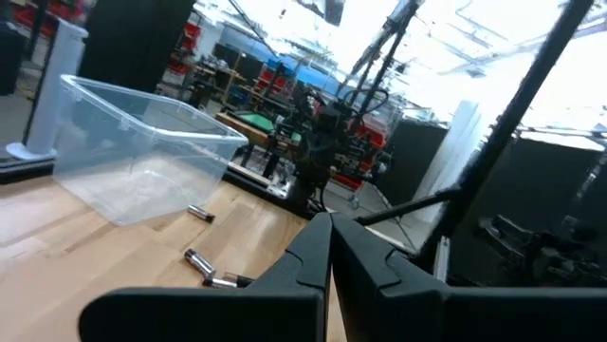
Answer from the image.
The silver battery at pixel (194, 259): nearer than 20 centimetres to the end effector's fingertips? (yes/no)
No.
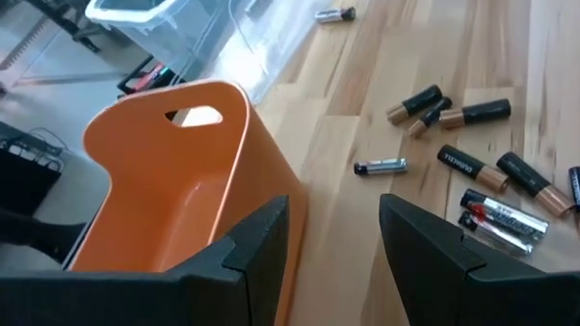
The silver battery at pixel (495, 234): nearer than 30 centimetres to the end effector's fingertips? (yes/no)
Yes.
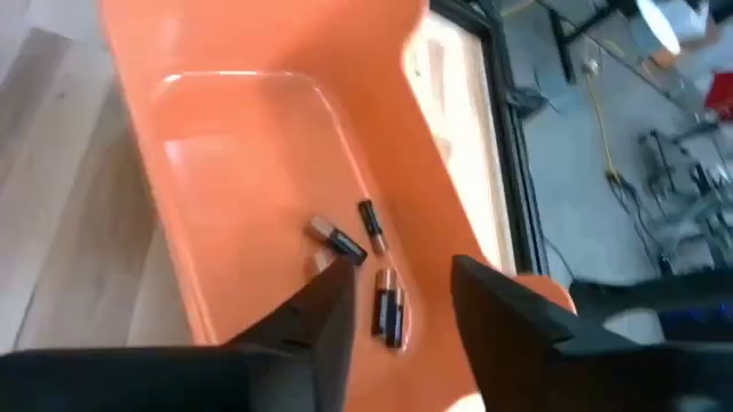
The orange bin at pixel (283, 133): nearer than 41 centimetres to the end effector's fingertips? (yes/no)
Yes.
